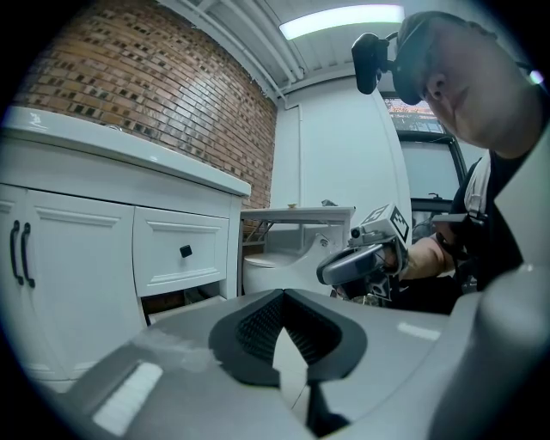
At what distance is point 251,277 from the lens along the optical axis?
0.770 metres

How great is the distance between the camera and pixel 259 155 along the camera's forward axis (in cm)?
131.0

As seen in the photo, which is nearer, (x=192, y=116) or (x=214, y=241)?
(x=214, y=241)

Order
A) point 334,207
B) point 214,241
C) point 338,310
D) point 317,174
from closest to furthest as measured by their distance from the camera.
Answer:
point 338,310, point 214,241, point 334,207, point 317,174

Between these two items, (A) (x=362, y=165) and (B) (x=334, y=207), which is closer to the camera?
(B) (x=334, y=207)

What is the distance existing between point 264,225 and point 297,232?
328 millimetres

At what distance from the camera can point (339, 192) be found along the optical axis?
1.106m

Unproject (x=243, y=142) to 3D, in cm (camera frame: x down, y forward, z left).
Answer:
(-75.4, 110.5, 31.8)

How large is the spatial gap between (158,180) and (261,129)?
145.2 cm

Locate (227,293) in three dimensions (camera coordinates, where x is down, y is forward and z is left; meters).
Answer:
(0.274, 0.436, 0.188)

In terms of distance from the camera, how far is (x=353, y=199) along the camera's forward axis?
3.406 ft

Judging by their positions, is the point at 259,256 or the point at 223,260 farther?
the point at 259,256

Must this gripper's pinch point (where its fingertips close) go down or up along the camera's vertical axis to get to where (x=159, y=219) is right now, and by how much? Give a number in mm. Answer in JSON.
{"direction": "up", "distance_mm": 57}

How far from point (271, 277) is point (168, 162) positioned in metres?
0.686

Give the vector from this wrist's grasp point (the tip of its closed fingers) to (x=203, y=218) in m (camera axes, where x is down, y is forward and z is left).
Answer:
(-0.061, 0.260, 0.236)

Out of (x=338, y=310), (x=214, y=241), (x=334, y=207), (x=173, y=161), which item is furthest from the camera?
(x=334, y=207)

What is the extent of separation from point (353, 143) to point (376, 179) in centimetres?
44.0

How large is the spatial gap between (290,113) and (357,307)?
209.8cm

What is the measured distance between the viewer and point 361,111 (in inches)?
40.27

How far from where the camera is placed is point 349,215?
58.2cm

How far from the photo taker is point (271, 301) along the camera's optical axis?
0.280 feet

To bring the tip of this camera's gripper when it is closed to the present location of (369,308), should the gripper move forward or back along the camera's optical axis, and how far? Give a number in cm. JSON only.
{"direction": "back", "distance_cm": 5.2}

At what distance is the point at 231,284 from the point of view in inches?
18.03

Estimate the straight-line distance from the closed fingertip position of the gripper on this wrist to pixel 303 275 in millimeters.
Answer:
613

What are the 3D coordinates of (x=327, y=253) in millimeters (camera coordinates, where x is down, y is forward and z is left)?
(180, 672, -278)

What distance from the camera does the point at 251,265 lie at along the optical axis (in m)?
0.781

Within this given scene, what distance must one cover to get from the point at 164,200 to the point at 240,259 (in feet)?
2.313
